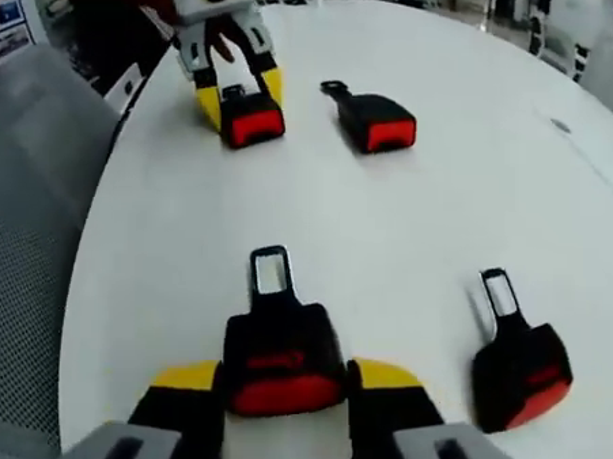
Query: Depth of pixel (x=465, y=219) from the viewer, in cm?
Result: 17.5 cm.
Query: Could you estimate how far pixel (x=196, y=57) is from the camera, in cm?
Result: 23.1 cm.
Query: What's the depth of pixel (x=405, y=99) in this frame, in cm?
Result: 29.1 cm.
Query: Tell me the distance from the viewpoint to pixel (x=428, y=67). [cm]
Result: 37.9 cm.
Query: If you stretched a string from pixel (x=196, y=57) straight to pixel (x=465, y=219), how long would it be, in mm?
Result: 275 mm.
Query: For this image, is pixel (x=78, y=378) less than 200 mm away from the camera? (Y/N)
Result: Y.
